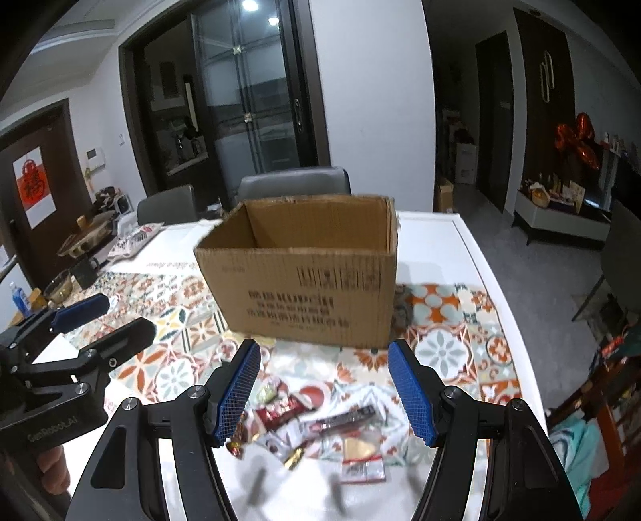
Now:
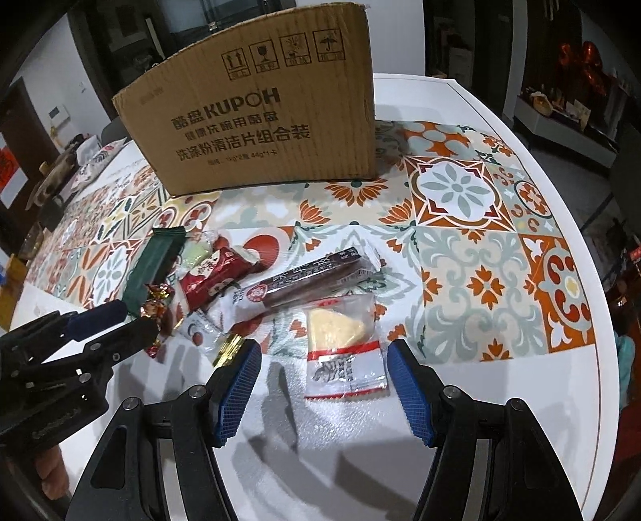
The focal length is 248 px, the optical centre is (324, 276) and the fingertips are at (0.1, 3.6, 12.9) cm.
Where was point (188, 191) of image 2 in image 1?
[247, 331]
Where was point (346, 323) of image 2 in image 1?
[364, 445]
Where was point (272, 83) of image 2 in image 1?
[329, 294]
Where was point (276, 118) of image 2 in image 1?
[328, 313]
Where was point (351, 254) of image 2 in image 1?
[370, 410]
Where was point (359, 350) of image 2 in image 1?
[370, 459]
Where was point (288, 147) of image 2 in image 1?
[333, 329]
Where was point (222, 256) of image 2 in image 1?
[290, 401]
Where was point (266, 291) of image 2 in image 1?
[321, 428]
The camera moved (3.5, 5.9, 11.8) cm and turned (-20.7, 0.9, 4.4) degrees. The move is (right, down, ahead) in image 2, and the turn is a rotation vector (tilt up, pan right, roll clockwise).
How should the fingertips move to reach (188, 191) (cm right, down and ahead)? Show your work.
In image 1: (247, 331)
Lens distortion: too large to triangulate
Estimated depth ≈ 23.3 cm
Right of the camera ≈ -15.1 cm
Down from the camera ≈ -9.4 cm
Offset = (right, down, depth) - fingertips = (-15.1, -9.4, 23.3) - (0.1, 3.6, 12.9) = (-15.2, -13.0, 10.4) cm
Between the fingers? no
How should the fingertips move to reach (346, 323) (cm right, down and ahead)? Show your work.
In image 1: (364, 445)
Lens distortion: too large to triangulate
Estimated depth ≈ 13.1 cm
Right of the camera = (x - centre x) × depth / focal length = (346 - 324) × 13.1 / 248 = 1.2 cm
Down from the camera = (y - centre y) × depth / focal length = (323 - 276) × 13.1 / 248 = 2.5 cm
Offset = (right, down, depth) - fingertips = (1.2, 2.5, 13.1) - (0.1, 3.6, 12.9) = (1.1, -1.1, 0.2) cm
Between the fingers? maybe
